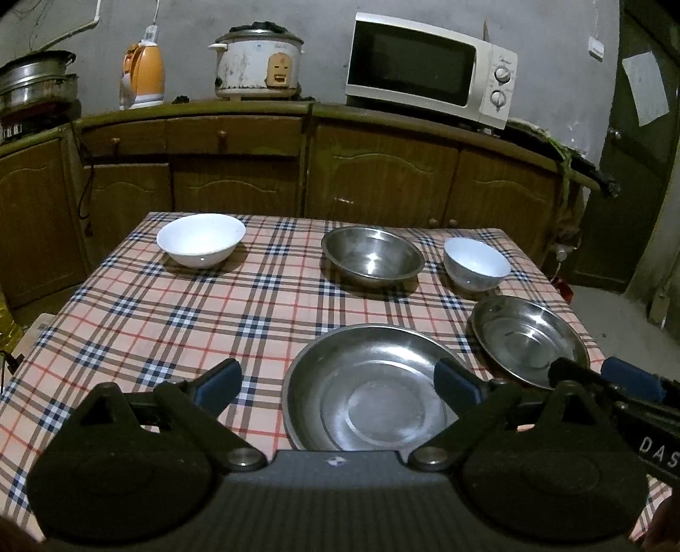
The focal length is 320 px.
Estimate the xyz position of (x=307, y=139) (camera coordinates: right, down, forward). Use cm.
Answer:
(-7.7, -37.4, 72.3)

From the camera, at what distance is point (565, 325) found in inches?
17.31

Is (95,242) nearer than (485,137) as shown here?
No

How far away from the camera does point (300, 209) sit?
0.832m

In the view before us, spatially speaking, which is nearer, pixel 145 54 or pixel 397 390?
pixel 397 390

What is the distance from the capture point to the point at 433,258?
621 mm

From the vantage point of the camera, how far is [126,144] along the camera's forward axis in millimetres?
696

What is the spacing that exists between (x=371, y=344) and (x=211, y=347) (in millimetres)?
199

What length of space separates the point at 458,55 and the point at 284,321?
2.617ft

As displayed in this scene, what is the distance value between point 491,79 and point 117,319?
0.995 metres

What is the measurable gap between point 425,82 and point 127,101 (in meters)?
0.908

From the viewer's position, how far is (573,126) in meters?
0.967

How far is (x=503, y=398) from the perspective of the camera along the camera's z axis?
0.269 feet

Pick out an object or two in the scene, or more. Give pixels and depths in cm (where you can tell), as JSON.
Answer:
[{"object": "smaller white bowl", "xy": [476, 263]}, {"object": "checked tablecloth", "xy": [128, 319], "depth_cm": 37.1}, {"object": "orange kettle", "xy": [145, 74], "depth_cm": 67.9}, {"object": "steel bowl", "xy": [372, 255], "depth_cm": 56.5}, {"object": "rice cooker", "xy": [257, 64], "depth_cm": 72.0}, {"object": "large steel plate", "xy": [366, 391], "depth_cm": 34.1}]

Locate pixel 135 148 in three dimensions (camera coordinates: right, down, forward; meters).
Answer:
(-0.583, -0.407, 0.706)

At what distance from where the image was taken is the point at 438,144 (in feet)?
2.336

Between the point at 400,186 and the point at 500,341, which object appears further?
the point at 400,186

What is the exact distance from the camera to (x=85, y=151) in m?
0.698
